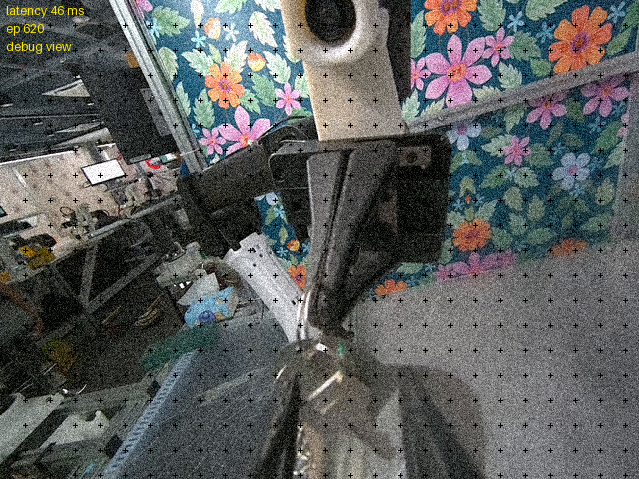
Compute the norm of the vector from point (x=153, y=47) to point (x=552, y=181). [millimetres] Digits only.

979

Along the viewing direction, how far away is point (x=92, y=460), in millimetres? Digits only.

610

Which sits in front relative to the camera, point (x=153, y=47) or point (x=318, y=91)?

point (x=318, y=91)

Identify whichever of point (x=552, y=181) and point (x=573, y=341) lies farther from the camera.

point (x=552, y=181)

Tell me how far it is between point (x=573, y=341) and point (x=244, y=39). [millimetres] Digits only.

859

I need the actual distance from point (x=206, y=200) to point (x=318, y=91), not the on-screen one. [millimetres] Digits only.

298

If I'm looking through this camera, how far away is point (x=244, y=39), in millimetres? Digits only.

591

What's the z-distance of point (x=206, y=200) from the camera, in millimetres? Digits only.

395

